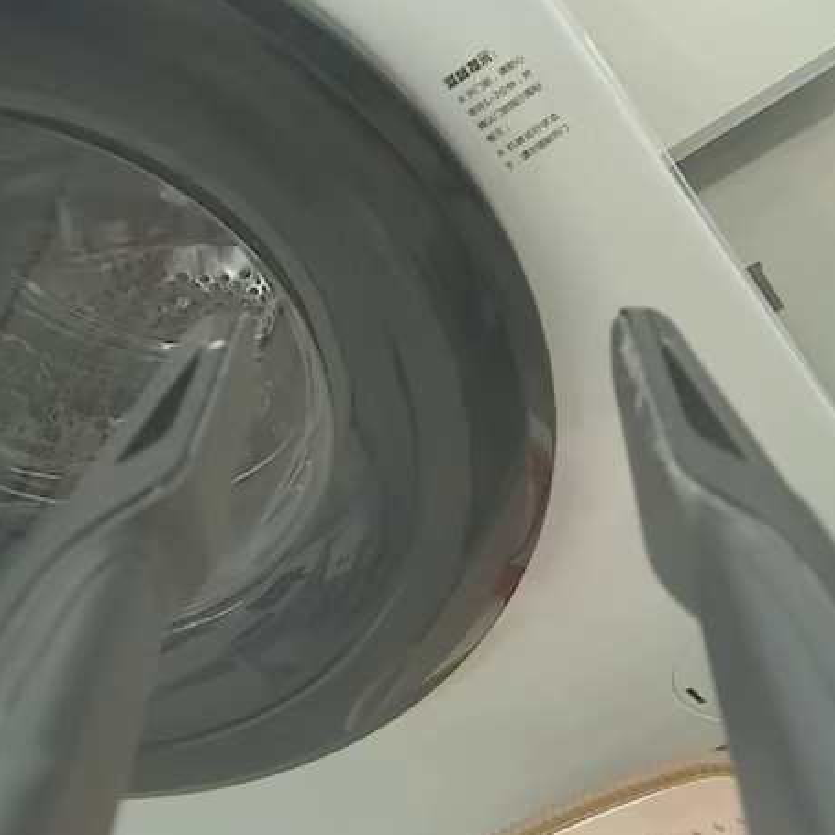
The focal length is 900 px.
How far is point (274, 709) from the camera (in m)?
0.506
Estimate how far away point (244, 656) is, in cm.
50.0
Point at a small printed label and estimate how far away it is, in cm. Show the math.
Position in the image: (494, 87)
Endpoints: (475, 57), (542, 151)
Size in the image = sqrt((542 - 475)^2 + (151 - 57)^2) = 115 px
True size: about 4.8 cm
Distance from the camera = focal length * true size / size in the image = 900 * 4.8 / 115 = 37.6 cm
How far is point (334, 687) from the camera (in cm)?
49.9
